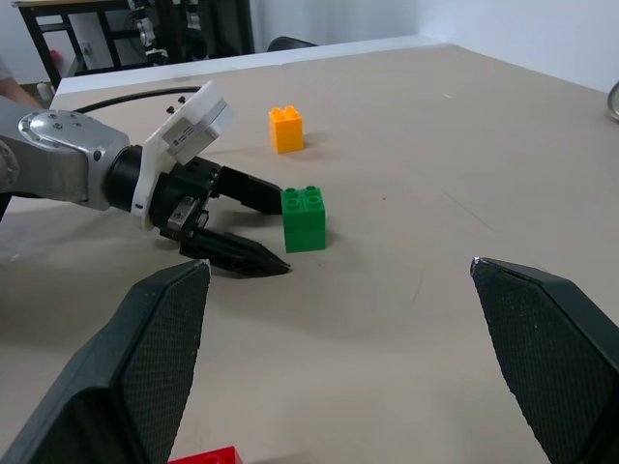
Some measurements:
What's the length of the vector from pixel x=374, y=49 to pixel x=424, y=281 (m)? 0.704 m
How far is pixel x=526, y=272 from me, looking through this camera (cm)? 8.2 cm
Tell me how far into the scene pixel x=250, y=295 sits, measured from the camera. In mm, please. 248 mm
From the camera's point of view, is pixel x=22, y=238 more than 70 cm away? no
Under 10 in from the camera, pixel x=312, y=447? yes
